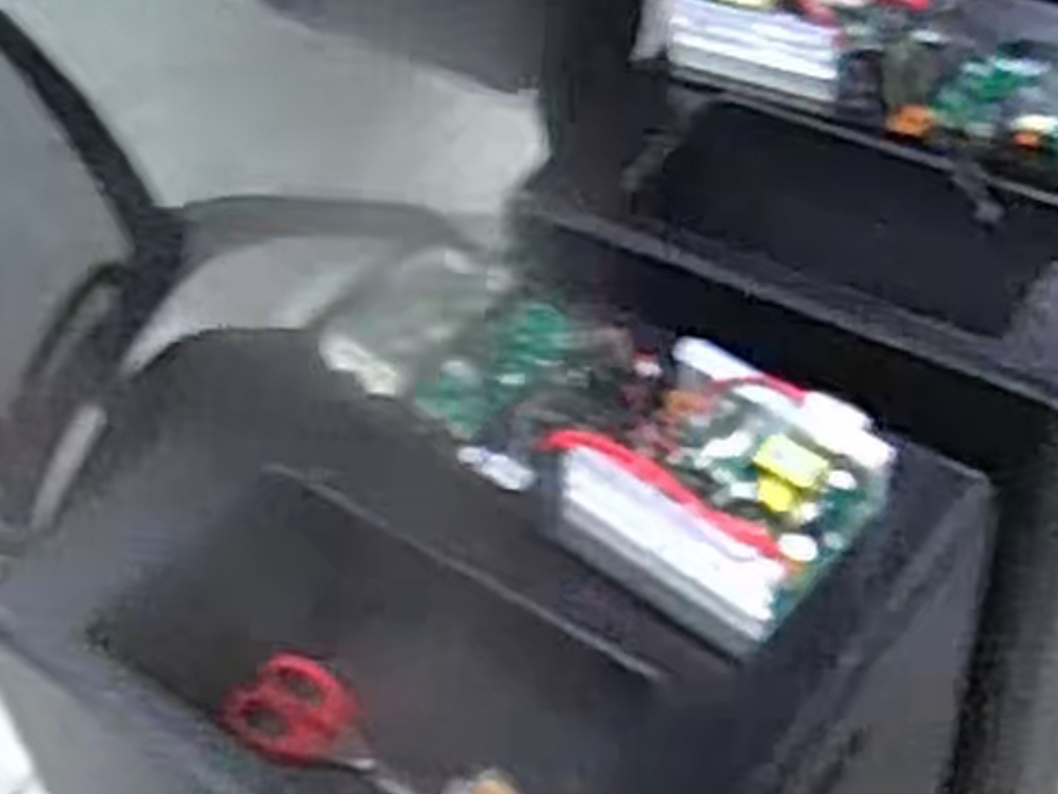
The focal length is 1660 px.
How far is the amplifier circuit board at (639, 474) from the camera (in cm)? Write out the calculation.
Endpoints: (393, 263), (837, 566)
True span: about 29.9 cm
Span in the image = sqrt((837 - 393)^2 + (566 - 263)^2) = 538 px
Distance = focal length * true span / span in the image = 1660 * 29.9 / 538 = 92.3 cm
